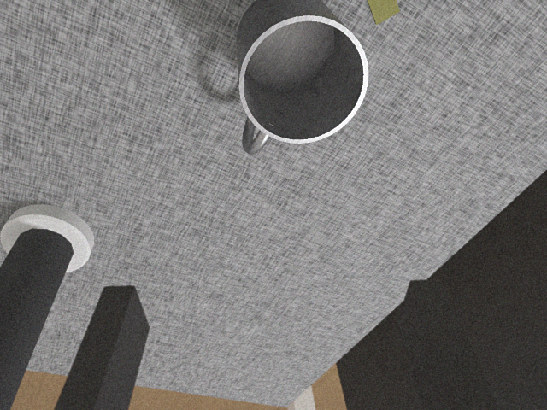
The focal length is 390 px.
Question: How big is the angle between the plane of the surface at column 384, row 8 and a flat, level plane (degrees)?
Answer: 0

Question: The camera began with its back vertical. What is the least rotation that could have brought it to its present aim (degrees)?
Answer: 51

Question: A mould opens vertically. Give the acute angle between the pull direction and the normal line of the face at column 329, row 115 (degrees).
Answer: 90

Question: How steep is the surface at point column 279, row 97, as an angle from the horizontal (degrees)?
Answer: 90

